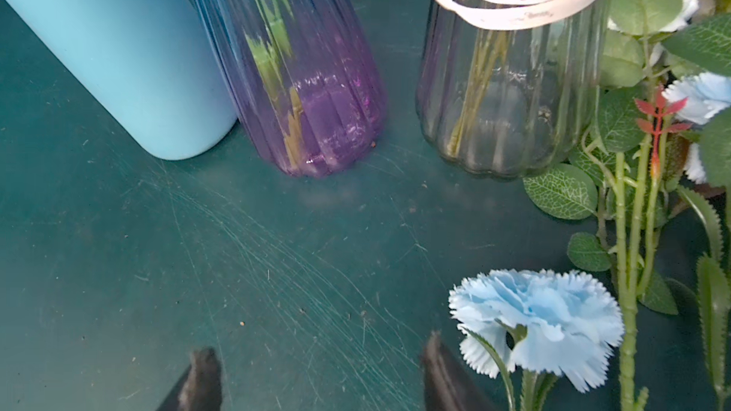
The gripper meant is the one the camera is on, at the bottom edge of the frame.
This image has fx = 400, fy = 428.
The distance from the fingertips to the blue carnation at (538,325) is 13 centimeters.
